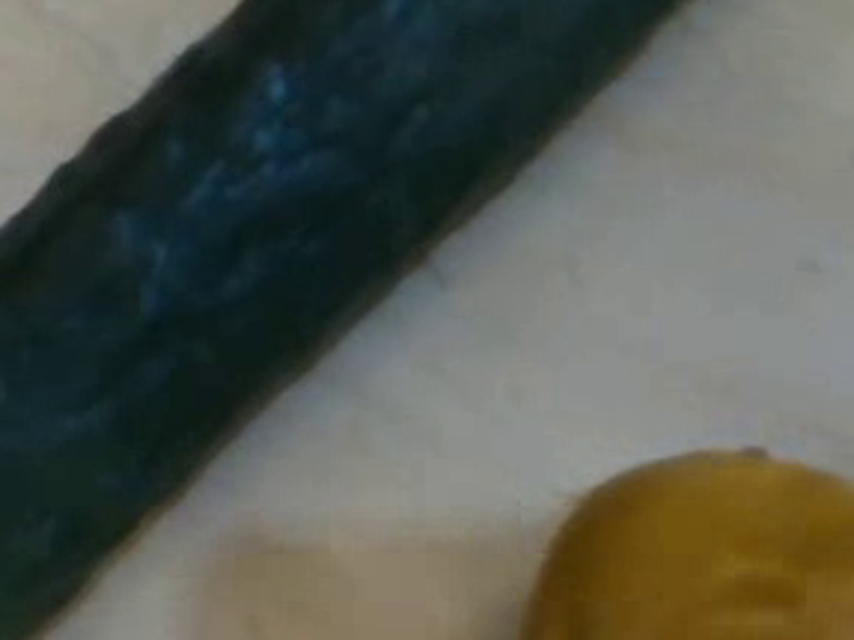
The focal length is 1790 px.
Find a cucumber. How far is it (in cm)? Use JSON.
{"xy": [230, 221], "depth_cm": 21.9}
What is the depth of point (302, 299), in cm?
22.5
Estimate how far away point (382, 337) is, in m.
0.251
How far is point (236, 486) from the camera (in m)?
0.252
